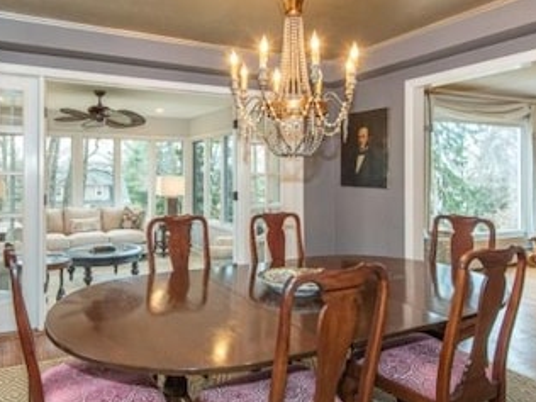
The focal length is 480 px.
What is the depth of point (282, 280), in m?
2.336
